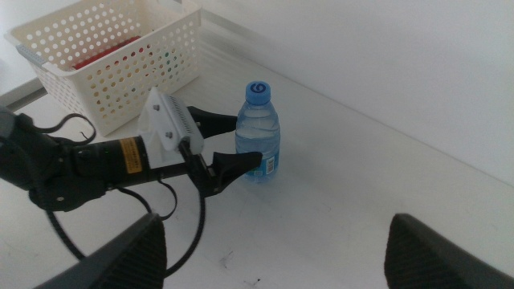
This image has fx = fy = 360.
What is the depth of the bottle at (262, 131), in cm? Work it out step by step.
True size ≈ 6.0 cm
Opposite edges: (235, 131), (279, 131)
Apparent size = 279 − 235 = 44 px
Distance from the camera = focal length × true size ÷ apparent size = 360 × 6.0 ÷ 44 = 49.1 cm
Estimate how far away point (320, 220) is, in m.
0.53
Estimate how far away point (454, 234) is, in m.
0.52
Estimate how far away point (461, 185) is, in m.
0.58
